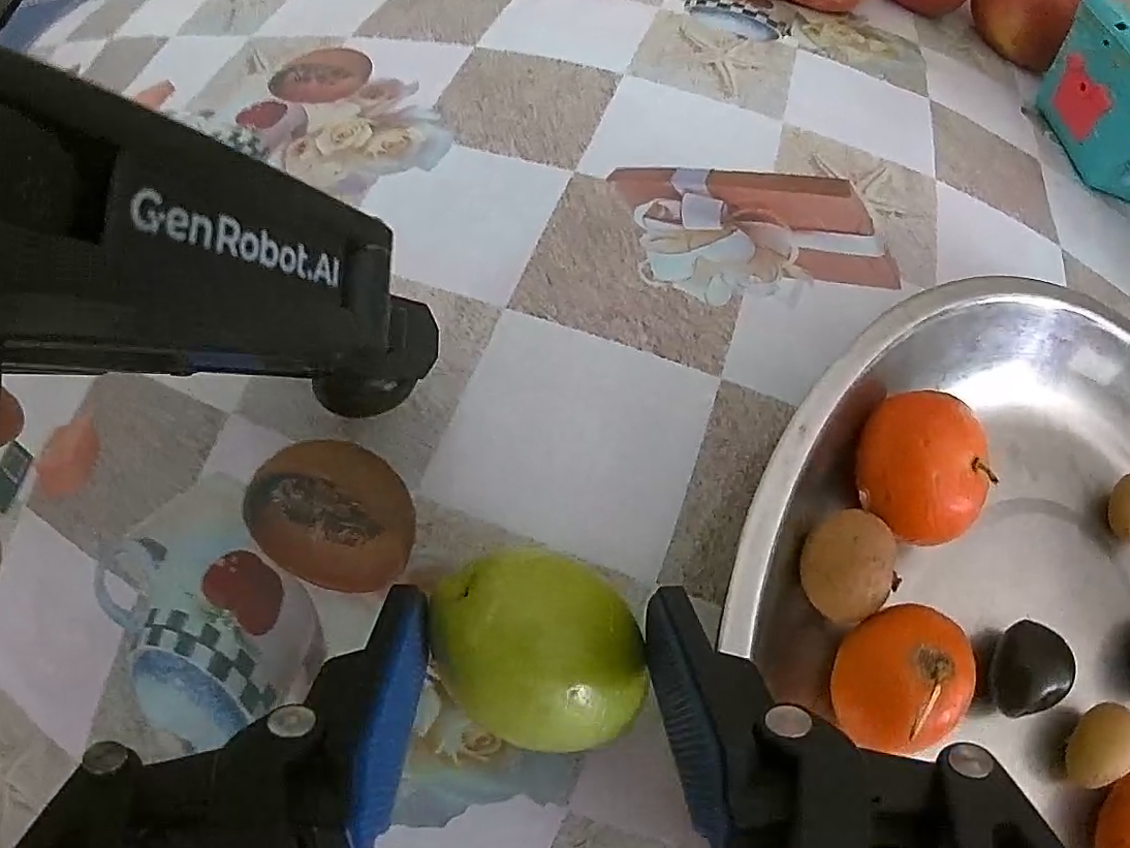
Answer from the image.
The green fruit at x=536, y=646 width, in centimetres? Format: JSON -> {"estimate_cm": 3.9}
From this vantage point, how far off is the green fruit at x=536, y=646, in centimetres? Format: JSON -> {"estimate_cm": 11.3}
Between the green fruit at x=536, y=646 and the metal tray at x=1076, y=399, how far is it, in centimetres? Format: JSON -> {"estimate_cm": 19.4}
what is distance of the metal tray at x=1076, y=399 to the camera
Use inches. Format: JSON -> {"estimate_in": 6.1}
